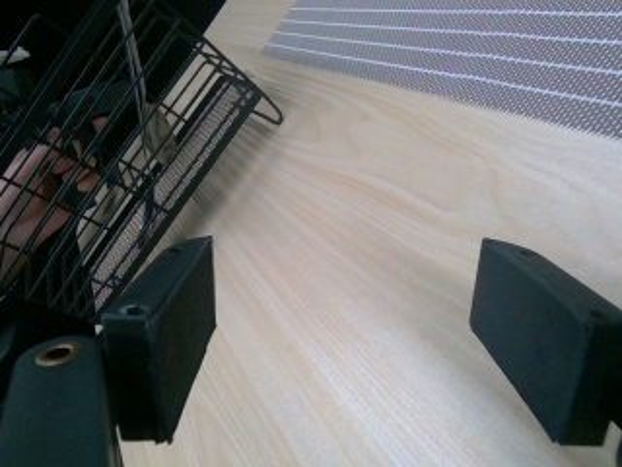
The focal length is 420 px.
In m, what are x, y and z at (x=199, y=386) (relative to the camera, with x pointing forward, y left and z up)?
(0.242, 0.065, -0.089)

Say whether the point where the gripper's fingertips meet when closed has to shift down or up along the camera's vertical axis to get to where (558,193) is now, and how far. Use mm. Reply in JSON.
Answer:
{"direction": "up", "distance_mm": 23}

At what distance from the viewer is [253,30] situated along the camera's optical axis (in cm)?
42.3

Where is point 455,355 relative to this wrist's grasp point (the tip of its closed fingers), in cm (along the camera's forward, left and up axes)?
(4.3, -4.6, -3.6)

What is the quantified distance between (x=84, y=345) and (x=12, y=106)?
0.433m

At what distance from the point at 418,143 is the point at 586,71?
0.072 metres

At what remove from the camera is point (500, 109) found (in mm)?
188

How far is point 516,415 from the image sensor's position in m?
0.135

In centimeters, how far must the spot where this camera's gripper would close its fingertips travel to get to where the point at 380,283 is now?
8.3

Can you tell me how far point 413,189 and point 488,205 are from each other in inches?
1.52

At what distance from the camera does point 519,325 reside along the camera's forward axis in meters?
0.085

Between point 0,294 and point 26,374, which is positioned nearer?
point 26,374

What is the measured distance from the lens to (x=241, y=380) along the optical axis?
222 millimetres

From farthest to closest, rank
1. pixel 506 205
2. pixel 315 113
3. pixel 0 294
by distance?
pixel 0 294
pixel 315 113
pixel 506 205

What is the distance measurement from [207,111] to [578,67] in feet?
0.840

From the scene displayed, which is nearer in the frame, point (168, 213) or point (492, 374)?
point (492, 374)

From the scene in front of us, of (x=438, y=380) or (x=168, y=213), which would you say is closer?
(x=438, y=380)

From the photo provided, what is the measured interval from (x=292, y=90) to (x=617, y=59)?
208mm

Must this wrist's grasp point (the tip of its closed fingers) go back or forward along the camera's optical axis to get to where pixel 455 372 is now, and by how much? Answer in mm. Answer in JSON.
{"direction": "forward", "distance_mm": 40}

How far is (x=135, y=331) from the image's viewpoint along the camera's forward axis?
66 mm

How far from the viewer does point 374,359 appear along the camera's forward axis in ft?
0.578

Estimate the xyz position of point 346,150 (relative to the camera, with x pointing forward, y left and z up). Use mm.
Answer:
(246, -21, 48)

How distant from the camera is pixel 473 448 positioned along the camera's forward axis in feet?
0.455

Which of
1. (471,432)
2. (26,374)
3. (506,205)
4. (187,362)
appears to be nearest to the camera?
(26,374)

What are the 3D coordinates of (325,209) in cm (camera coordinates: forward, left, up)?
(23.6, -0.8, 1.4)

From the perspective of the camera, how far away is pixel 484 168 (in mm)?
180

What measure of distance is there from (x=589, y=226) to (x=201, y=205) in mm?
264
